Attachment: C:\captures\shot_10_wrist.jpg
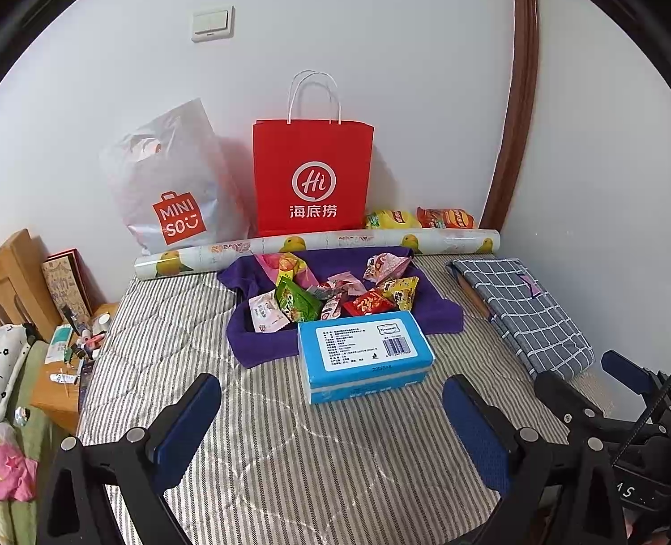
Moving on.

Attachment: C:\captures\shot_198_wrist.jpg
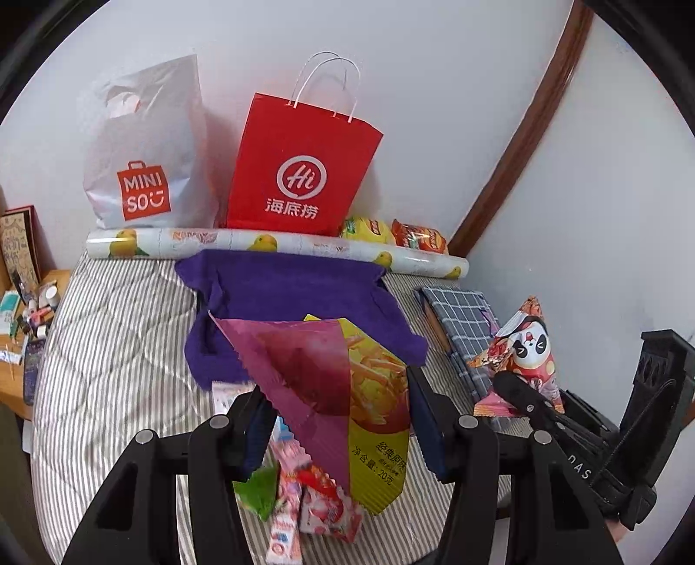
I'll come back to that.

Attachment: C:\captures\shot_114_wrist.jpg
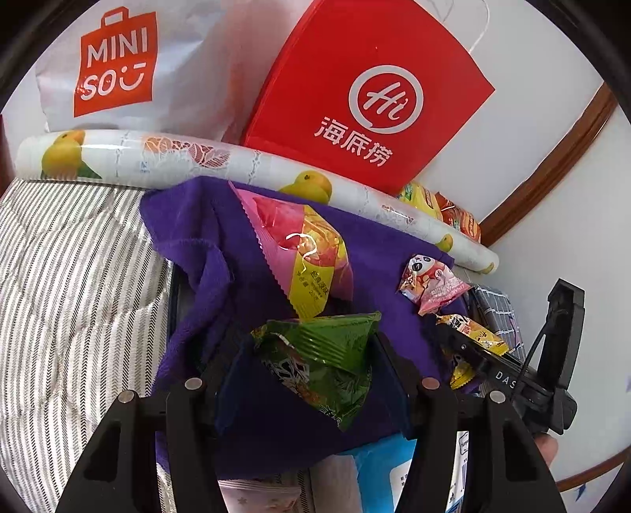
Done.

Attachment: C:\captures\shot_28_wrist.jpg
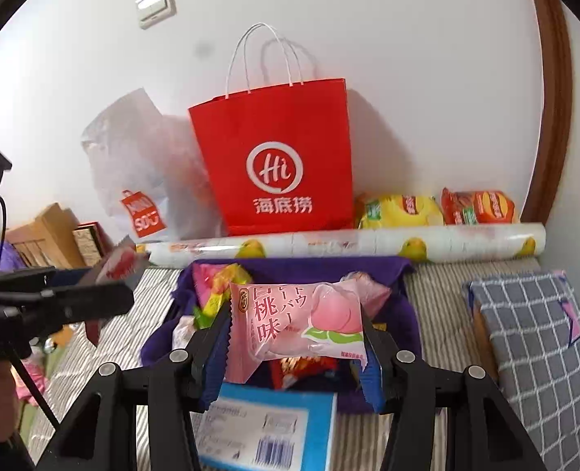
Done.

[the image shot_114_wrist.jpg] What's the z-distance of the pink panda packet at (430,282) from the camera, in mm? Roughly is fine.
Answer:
The depth is 255 mm.
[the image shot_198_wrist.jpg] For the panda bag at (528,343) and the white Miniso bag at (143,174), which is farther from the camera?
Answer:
Farther: the white Miniso bag
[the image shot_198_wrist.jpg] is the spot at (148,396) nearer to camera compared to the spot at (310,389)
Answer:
No.
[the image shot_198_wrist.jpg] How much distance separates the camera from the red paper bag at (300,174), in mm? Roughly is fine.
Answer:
I'd estimate 412 mm.
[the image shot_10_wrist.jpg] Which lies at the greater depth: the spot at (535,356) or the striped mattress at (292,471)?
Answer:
I'd go with the spot at (535,356).
